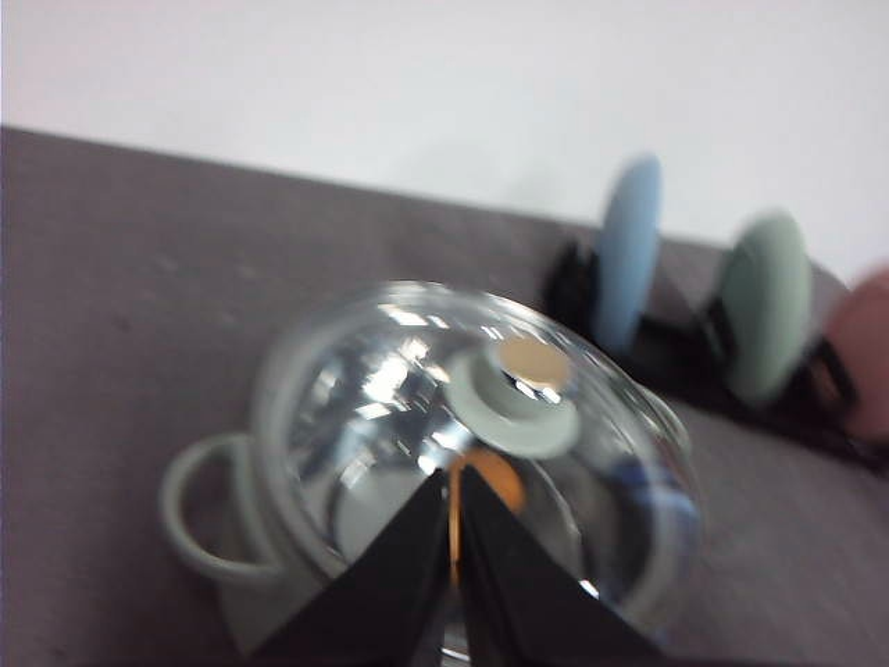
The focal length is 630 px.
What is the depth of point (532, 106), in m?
0.781
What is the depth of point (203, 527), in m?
0.396
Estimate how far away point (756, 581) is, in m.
0.513
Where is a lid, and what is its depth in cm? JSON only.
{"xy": [403, 378], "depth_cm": 42.3}
